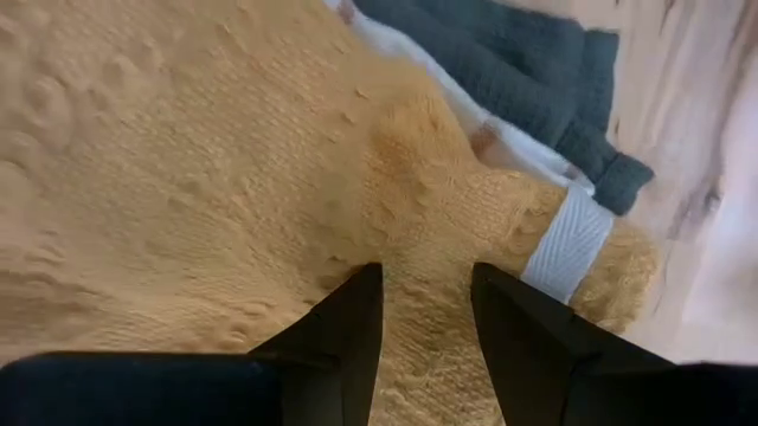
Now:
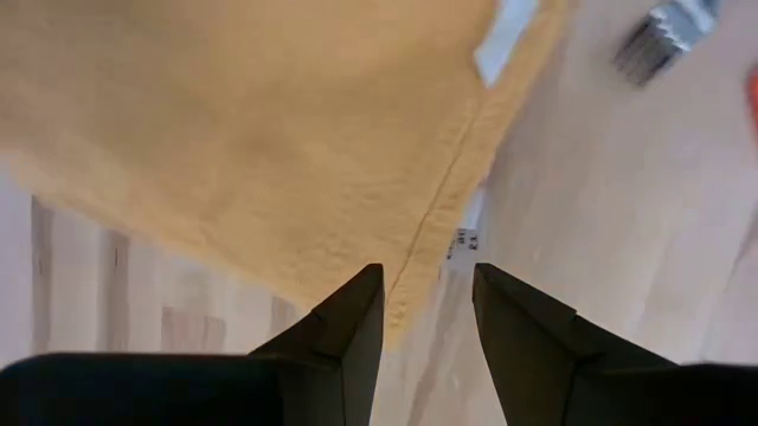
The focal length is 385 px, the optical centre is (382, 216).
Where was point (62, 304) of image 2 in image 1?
out of view
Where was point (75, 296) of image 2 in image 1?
out of view
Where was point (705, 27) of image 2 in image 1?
out of view
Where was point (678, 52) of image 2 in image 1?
out of view
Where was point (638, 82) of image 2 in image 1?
out of view
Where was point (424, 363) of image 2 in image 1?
out of view
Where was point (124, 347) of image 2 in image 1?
out of view
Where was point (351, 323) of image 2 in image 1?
on the gripper
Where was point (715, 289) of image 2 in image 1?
out of view
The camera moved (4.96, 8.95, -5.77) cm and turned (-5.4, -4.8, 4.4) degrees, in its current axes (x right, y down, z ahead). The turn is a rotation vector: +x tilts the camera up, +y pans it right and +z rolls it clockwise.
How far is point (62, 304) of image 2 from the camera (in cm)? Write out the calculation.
Match in image 1: out of view, so can't triangulate
Depth ≈ 25.4 cm
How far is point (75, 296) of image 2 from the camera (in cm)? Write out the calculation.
Match in image 1: out of view, so can't triangulate
Depth ≈ 25.2 cm
